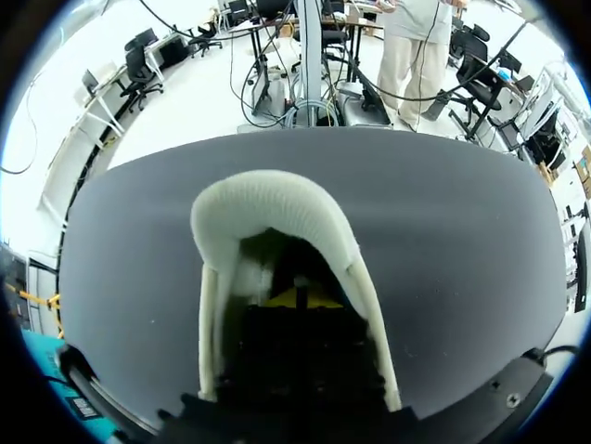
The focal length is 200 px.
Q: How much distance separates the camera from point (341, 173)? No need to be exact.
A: 18 centimeters.
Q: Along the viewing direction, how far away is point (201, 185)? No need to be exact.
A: 19 centimeters.
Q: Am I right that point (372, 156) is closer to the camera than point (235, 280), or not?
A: No.
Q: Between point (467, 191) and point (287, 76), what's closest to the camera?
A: Point (467, 191).
